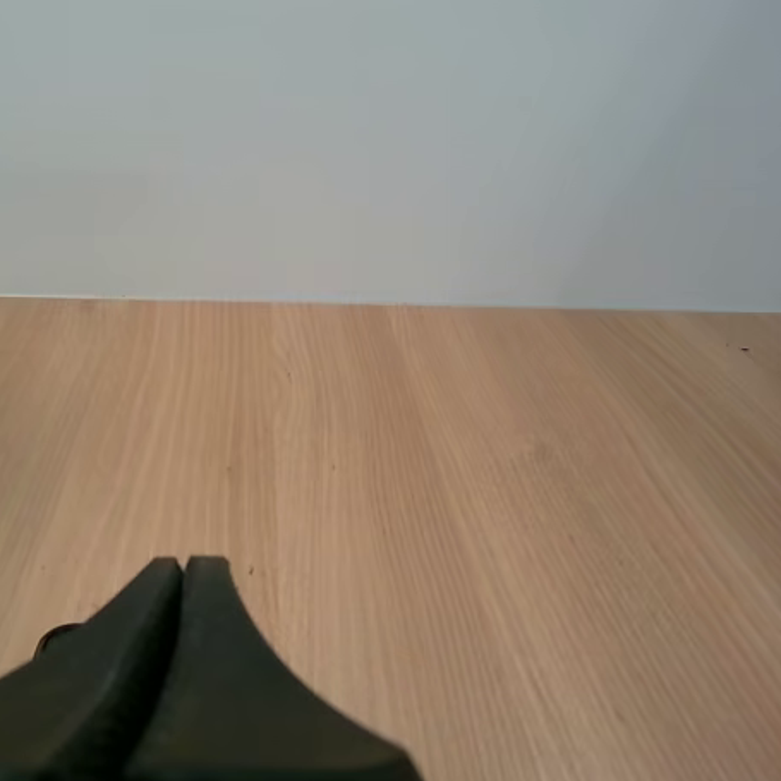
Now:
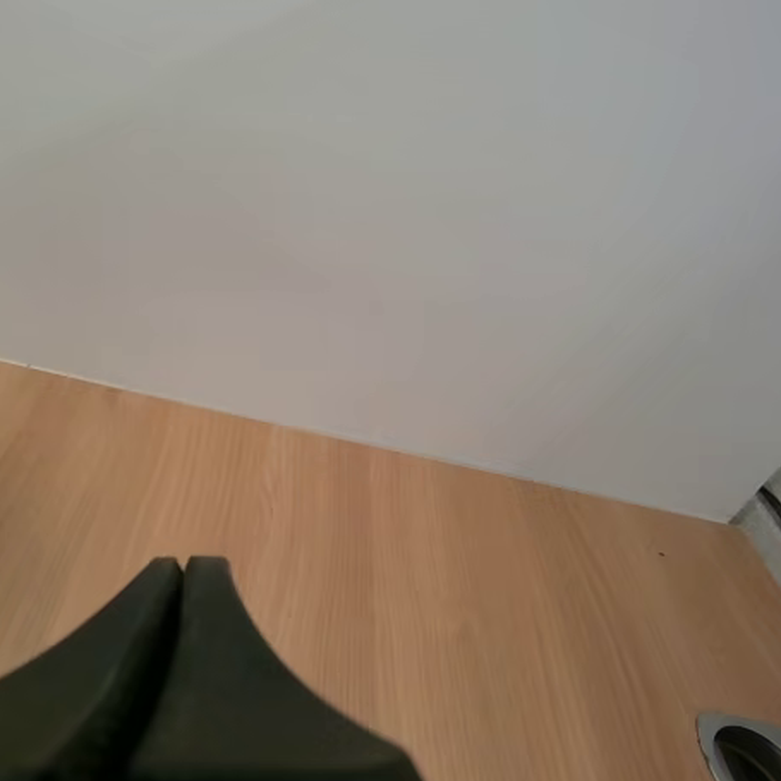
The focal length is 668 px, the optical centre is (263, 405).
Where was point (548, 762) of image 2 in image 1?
[684, 560]
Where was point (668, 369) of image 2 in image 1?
[705, 130]
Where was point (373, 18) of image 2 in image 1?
out of view
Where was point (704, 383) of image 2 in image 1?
[750, 137]
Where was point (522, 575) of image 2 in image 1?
[592, 390]
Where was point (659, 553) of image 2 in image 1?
[741, 349]
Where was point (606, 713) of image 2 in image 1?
[736, 501]
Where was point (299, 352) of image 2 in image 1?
[283, 206]
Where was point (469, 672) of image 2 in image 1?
[560, 487]
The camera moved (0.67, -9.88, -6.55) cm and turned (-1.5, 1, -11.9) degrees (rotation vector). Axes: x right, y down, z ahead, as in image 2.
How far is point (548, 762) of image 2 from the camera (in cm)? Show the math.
In image 1: (684, 560)
Lens distortion: small
With the camera's turn undone = (684, 560) rotated by (1.5, -1, 11.9) degrees = (627, 621)
Shift in y = 621 - 762 = -141 px
Pixels from centre = 621 - 405 = 216 px
Depth = (focal length · move down - pixels from centre · move ahead) / shift = (668 · (-9.88) - 216 · (-6.55)) / (-141) = (-6599.84 - (-1414.8)) / (-141) = -5185.04 / (-141) = 36.8 cm
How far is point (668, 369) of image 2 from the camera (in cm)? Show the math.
In image 1: (705, 130)
Lens distortion: small
With the camera's turn undone = (705, 130) rotated by (1.5, -1, 11.9) degrees = (741, 209)
Shift in y = 209 - 369 = -160 px
Pixels from centre = 209 - 405 = -196 px
Depth = (focal length · move down - pixels from centre · move ahead) / shift = (668 · (-9.88) - (-196) · (-6.55)) / (-160) = (-6599.84 - 1283.8) / (-160) = -7883.64 / (-160) = 49.3 cm
